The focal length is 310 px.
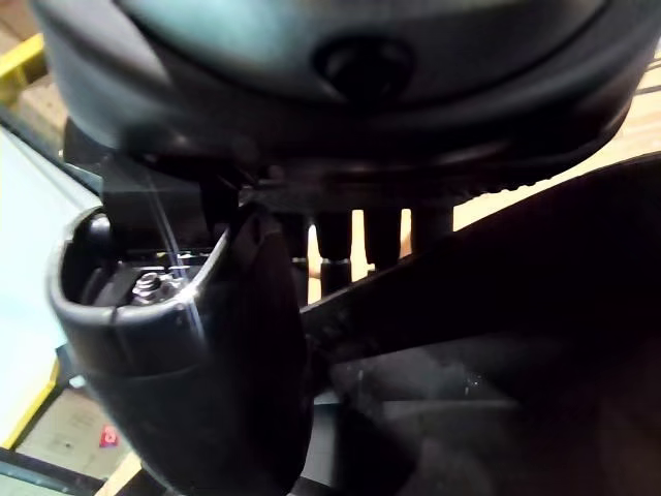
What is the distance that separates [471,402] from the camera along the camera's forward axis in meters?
0.112

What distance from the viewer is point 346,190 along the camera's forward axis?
2.71 inches

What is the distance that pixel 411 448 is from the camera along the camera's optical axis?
0.109m

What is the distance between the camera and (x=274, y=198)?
73 mm

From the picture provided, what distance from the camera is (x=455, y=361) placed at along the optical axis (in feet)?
0.383

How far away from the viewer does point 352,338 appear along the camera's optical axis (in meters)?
0.111

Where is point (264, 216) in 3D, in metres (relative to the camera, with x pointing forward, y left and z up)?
(0.071, 0.016, 0.008)

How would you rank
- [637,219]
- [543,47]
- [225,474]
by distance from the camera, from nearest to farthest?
[543,47] < [225,474] < [637,219]

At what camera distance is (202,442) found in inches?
2.37

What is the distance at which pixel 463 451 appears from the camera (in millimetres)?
100

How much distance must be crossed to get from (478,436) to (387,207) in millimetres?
85

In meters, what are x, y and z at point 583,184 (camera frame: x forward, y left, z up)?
(0.086, -0.068, 0.019)

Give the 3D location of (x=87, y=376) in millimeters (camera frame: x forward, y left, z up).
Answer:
(54, 44, -22)

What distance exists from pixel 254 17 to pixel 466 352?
0.387 ft

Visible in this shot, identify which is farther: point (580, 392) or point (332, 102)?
point (580, 392)

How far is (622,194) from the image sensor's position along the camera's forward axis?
0.090 m

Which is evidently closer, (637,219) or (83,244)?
(83,244)

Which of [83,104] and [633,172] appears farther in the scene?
[633,172]

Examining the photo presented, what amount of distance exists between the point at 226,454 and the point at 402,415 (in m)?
0.072

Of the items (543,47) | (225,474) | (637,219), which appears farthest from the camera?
(637,219)

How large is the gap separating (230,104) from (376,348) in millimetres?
94

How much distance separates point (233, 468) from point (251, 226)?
5.0 centimetres

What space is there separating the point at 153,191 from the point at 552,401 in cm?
13.0
